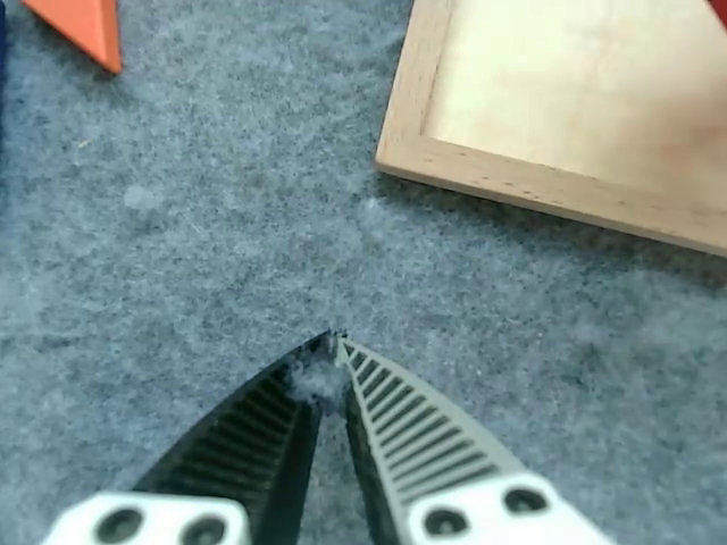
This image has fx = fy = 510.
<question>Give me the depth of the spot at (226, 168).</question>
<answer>136 millimetres</answer>
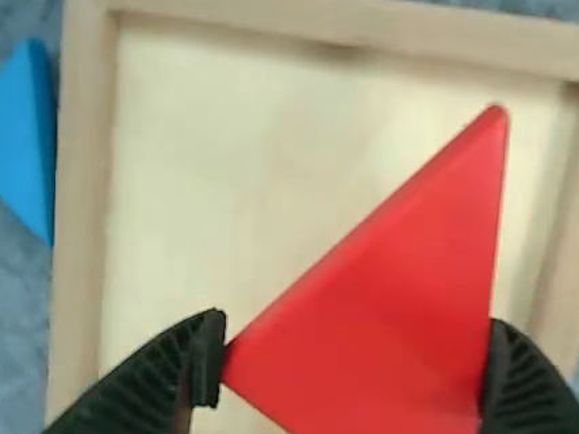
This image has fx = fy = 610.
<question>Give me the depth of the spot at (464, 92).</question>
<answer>130 millimetres</answer>
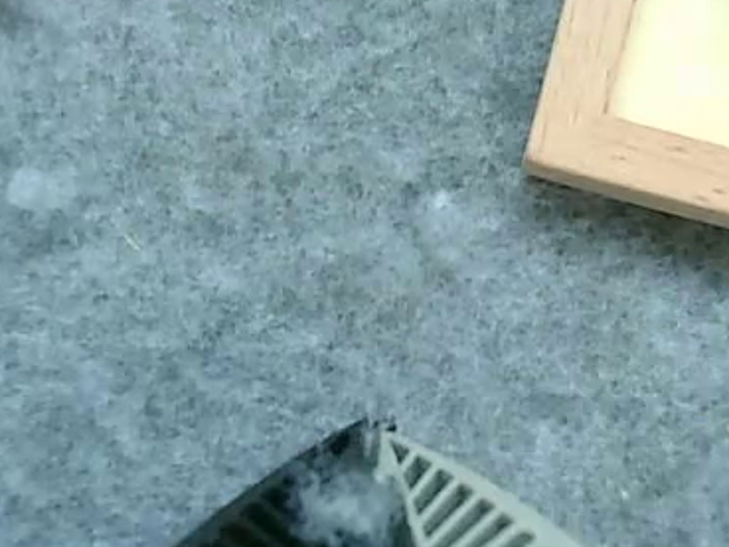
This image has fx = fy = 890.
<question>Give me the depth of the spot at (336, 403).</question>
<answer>133 millimetres</answer>
